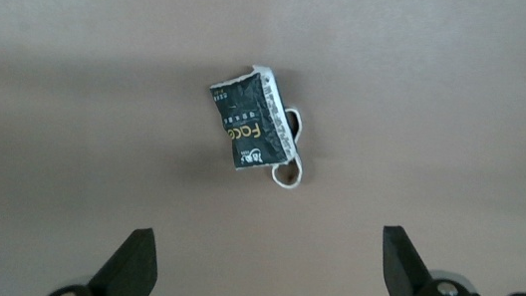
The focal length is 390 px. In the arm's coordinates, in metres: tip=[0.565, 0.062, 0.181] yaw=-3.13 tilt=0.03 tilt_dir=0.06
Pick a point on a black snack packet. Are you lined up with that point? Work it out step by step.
Black snack packet: at (247, 100)
Going straight down, the gripper lands at: (285, 147)
Gap right in the image ≈ -0.031 m
Gap up in the image ≈ 0.037 m
Image right, in the arm's axes = (cos(yaw), sin(yaw)) = (cos(-3.13), sin(-3.13)) = (-1.000, -0.012)
Image up, in the arm's axes = (-sin(yaw), cos(yaw)) = (0.012, -1.000)
Move = gap right × image right + gap up × image up = -0.031 × (-1.000, -0.012) + 0.037 × (0.012, -1.000) = (0.031, -0.037) m
New position = tip + move = (0.565, 0.062) + (0.031, -0.037) = (0.596, 0.025) m
Distance to move = √(0.031² + (-0.037)²) = 0.048 m
Lined up (within 0.02 m)? 0.048 ≥ 0.02, so no
